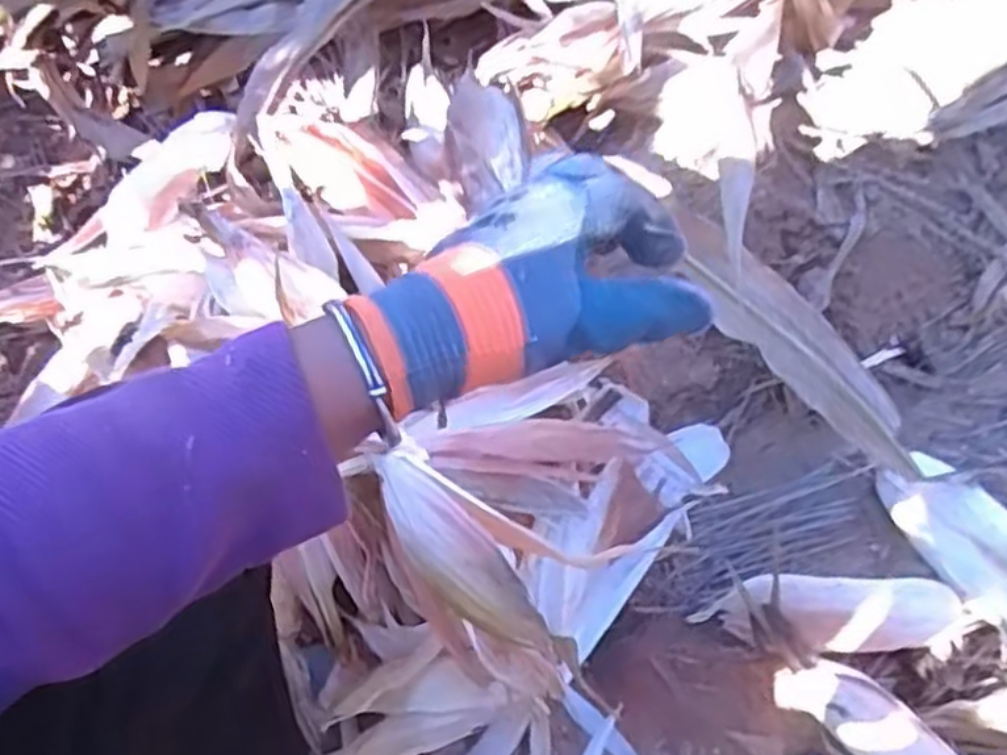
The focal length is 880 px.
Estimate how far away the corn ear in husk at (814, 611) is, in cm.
72.7
